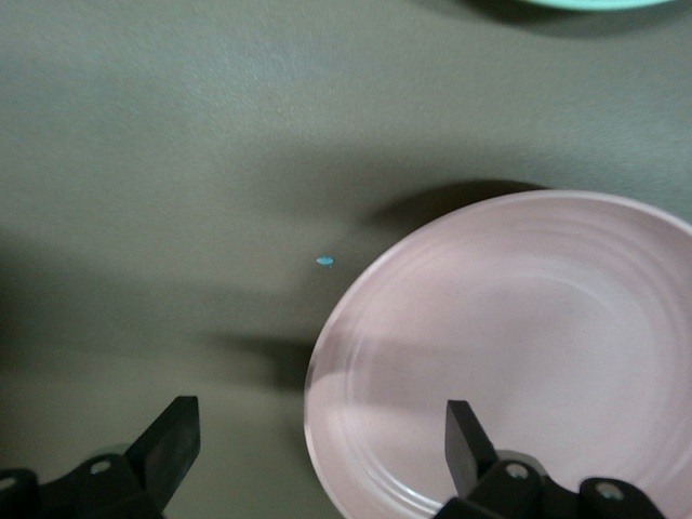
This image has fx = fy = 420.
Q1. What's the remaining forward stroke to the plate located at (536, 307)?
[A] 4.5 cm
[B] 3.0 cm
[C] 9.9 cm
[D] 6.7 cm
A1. B

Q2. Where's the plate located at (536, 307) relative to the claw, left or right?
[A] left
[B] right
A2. B

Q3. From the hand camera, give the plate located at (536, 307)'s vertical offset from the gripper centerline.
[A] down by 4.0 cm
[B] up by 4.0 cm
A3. B

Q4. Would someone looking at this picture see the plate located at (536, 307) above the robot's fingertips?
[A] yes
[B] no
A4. A

